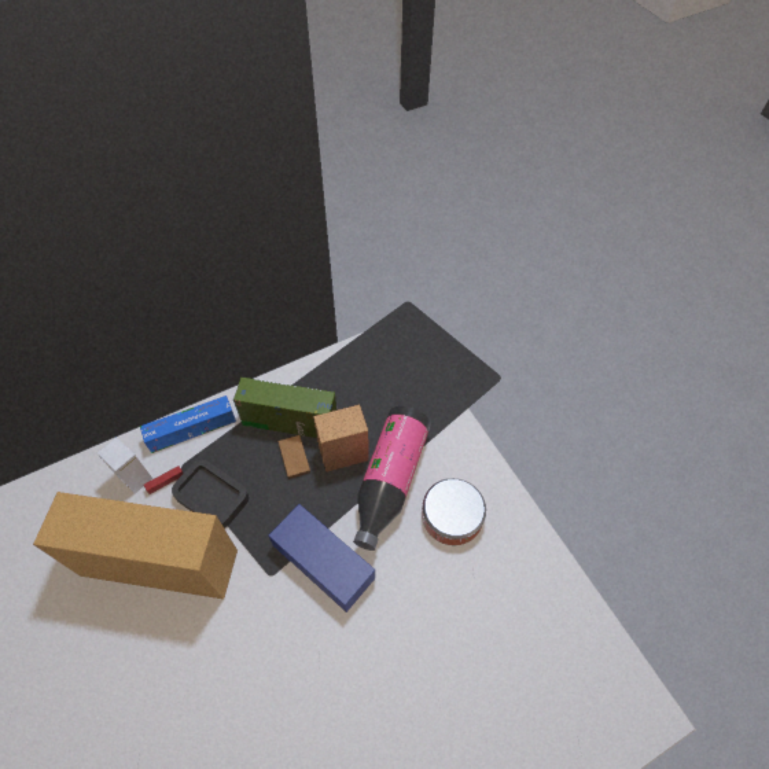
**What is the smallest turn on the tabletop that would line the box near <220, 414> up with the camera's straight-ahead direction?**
About 65°.

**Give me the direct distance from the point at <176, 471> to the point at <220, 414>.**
About 0.10 m.

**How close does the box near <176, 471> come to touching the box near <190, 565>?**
About 0.06 m.

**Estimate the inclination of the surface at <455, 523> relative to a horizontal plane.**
About 0°.

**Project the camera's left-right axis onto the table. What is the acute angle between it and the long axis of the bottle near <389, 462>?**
About 71°.

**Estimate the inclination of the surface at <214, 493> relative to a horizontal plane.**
About 0°.

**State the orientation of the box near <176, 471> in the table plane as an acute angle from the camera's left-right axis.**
About 34°.

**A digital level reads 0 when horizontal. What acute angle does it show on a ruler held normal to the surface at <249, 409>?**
About 1°.

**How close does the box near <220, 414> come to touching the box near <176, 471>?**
About 0.04 m.

